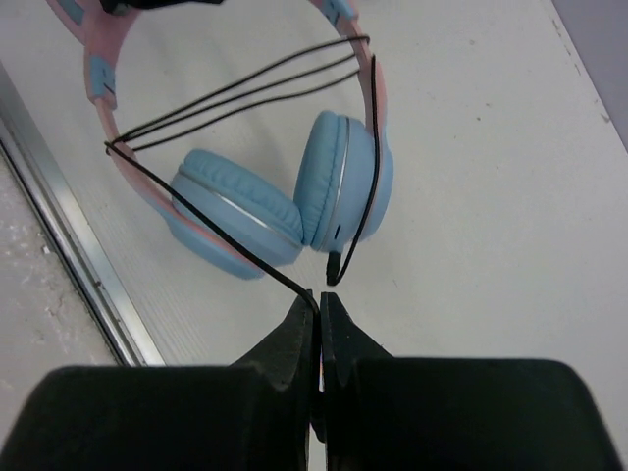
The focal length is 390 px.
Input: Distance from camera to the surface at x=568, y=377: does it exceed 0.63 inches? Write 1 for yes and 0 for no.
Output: 1
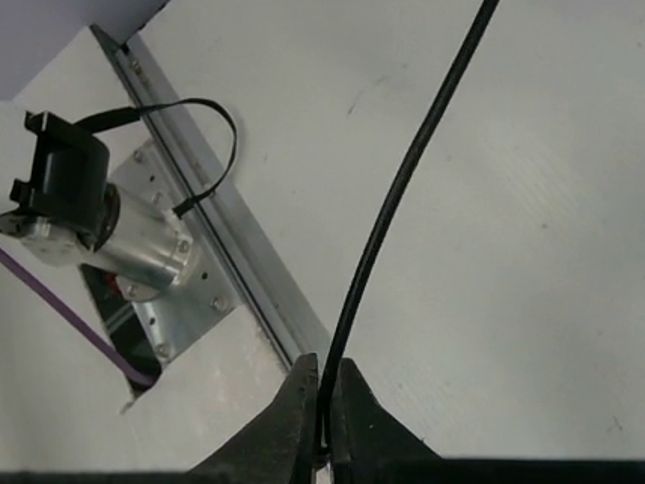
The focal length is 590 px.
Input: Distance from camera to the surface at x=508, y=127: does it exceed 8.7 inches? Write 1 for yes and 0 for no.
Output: 1
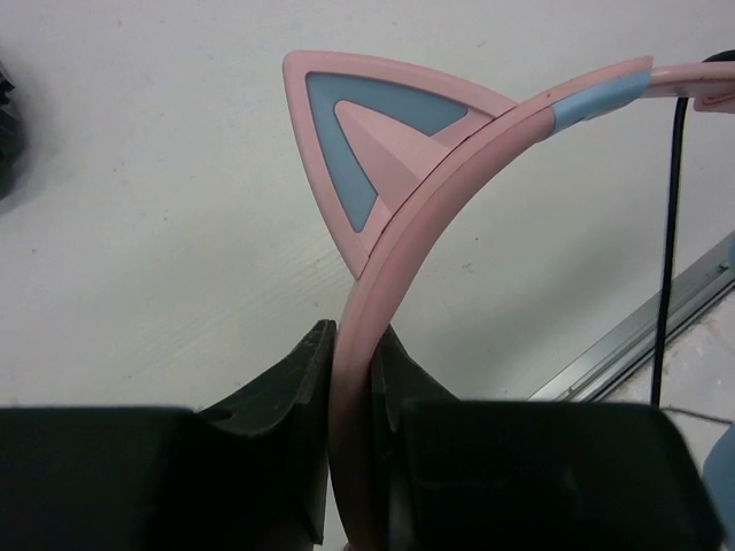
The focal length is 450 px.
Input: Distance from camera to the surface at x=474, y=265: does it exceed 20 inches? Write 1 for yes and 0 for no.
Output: 0
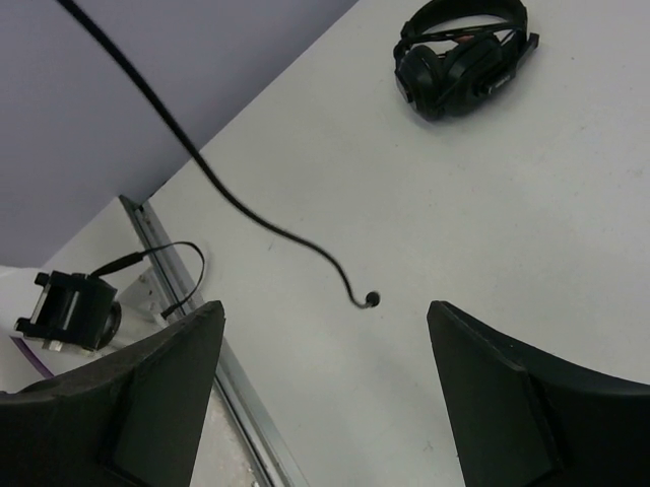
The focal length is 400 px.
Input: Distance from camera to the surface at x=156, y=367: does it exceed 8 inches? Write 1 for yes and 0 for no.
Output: 0
